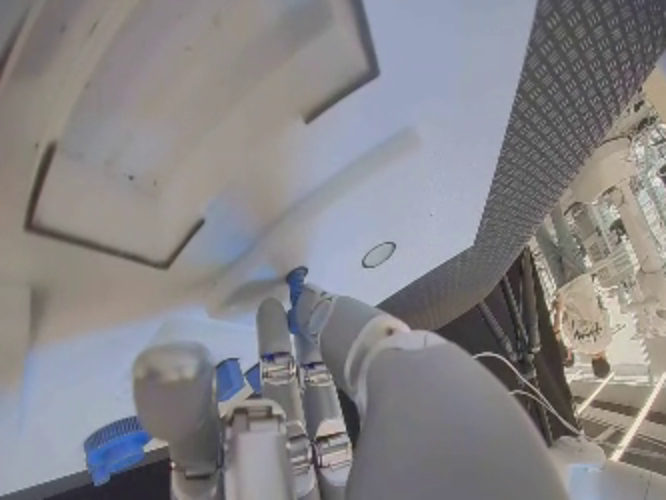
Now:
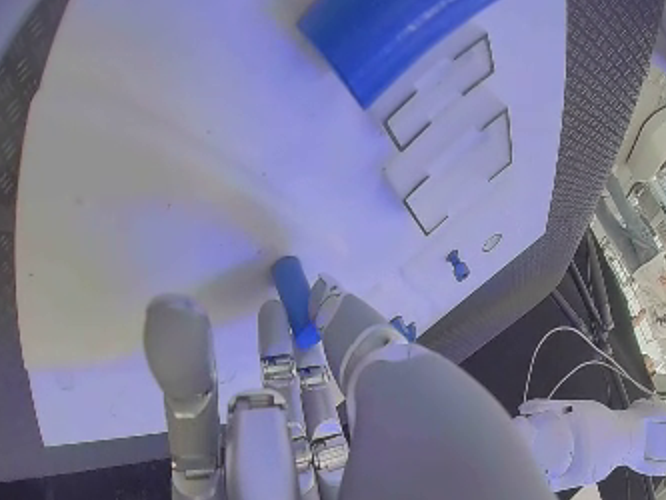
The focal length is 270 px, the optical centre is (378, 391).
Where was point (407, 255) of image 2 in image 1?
[198, 281]
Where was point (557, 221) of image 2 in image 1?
[490, 233]
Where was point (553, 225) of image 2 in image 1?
[485, 236]
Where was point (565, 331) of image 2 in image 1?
[487, 347]
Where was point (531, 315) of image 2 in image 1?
[451, 325]
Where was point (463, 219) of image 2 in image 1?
[304, 213]
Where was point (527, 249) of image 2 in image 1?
[446, 261]
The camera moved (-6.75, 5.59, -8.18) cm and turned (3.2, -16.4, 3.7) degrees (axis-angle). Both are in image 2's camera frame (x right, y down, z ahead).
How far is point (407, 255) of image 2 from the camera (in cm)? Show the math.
Same point in image 1: (198, 281)
Lens distortion: too large to triangulate
Depth by eye ≈ 19.3 cm
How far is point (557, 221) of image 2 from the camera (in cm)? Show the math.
Same point in image 1: (490, 233)
Lens distortion: too large to triangulate
Depth by eye ≈ 27.5 cm
